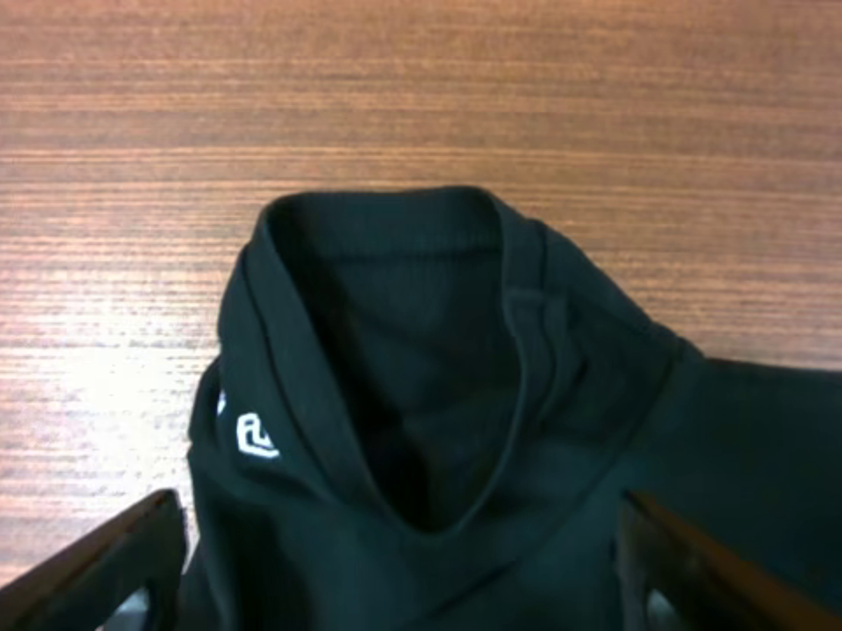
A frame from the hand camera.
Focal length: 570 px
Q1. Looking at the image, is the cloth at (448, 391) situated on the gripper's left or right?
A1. Right

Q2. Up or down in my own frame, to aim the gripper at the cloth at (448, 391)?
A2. Down

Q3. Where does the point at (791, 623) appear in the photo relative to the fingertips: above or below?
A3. Below

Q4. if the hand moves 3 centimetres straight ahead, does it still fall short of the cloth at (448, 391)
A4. Yes

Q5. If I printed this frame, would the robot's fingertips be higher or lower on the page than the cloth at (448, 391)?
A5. Lower

